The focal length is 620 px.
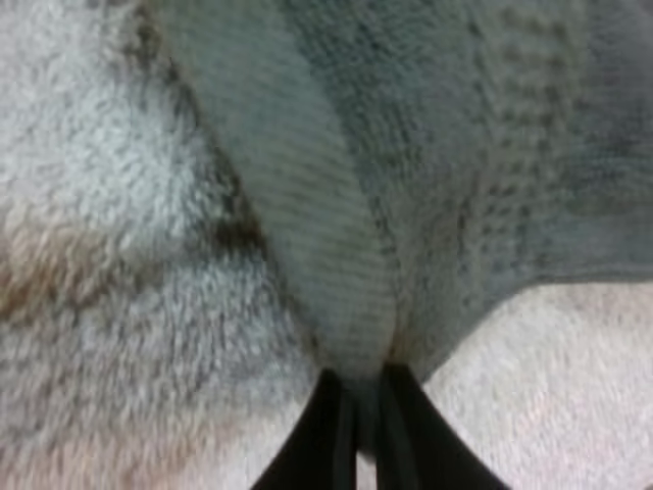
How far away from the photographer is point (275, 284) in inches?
4.38

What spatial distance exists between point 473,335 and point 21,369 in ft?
0.30

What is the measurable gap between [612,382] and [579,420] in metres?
0.01

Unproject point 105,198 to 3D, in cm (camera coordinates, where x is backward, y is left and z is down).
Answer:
(-10.3, 3.9, -0.9)

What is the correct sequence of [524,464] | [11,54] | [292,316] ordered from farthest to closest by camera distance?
[524,464], [292,316], [11,54]

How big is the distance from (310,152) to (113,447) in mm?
65

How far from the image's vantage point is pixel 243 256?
10.7cm

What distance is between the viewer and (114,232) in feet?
0.34

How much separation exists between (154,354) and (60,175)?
0.04 meters

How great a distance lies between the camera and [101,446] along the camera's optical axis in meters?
0.11

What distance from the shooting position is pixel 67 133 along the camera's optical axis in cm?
9.8

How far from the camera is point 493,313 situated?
0.15 metres

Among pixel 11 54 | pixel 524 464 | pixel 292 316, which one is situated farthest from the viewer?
pixel 524 464

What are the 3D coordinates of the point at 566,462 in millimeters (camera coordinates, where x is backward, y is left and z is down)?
(-188, -68, 62)

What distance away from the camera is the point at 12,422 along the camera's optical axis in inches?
4.15

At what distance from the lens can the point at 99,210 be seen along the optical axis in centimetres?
10.3

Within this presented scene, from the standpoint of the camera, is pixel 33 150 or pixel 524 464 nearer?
pixel 33 150

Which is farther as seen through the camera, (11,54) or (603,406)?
(603,406)

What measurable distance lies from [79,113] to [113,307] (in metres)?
0.03

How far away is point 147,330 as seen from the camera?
11.3 cm

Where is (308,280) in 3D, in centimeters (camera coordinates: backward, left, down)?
(-11.3, 0.6, 0.4)

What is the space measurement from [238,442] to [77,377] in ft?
0.12

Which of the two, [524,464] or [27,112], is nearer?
[27,112]
